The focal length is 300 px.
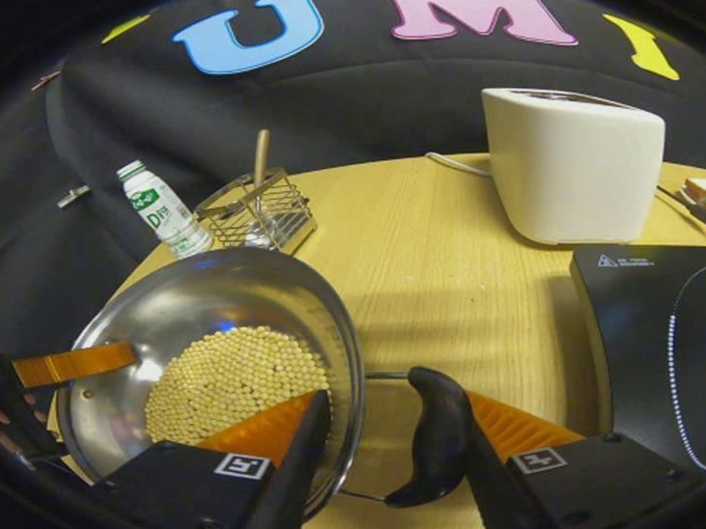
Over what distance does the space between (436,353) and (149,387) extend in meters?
0.253

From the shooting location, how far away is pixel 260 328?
211mm

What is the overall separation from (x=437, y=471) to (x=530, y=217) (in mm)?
226

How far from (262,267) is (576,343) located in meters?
0.227

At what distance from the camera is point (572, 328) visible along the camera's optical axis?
0.518ft

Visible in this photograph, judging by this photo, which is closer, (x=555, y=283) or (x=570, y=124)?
(x=570, y=124)

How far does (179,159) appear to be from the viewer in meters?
0.623

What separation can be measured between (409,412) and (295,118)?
0.635 m

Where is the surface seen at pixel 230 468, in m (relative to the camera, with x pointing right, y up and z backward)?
(-0.039, -0.065, -0.058)

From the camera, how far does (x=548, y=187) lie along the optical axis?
0.179 m

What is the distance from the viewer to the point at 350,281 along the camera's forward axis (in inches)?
10.64

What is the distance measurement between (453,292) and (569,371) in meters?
0.116

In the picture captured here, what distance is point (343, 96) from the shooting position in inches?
19.20

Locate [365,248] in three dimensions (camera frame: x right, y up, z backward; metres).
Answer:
(0.013, 0.019, -0.302)

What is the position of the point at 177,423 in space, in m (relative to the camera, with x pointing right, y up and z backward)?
(-0.145, -0.133, -0.160)

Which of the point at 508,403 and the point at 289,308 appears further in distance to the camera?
the point at 289,308

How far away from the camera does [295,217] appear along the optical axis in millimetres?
335

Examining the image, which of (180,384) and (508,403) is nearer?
(508,403)

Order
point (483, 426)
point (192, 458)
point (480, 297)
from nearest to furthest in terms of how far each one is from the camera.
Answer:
point (192, 458)
point (483, 426)
point (480, 297)

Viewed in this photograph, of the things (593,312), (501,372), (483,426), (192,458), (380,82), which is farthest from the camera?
(380,82)

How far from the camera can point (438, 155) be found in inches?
17.88

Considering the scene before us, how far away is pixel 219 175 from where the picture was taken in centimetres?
69.7

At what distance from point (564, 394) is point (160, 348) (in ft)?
1.063
